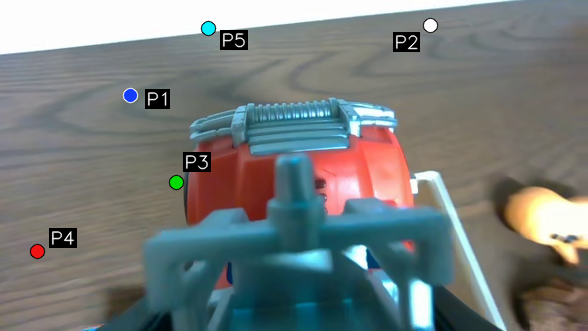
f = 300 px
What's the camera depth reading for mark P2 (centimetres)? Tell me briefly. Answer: Roughly 50.6 centimetres.
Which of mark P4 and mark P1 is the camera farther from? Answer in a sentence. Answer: Mark P1 sits farther back.
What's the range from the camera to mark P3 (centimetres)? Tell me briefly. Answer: 32.8 centimetres from the camera.
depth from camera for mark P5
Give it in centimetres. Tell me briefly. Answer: About 40.7 centimetres.
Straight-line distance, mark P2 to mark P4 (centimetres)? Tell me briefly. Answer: Looks like 61.7 centimetres.
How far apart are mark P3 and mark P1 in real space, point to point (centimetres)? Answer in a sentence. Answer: I get 12.6 centimetres.
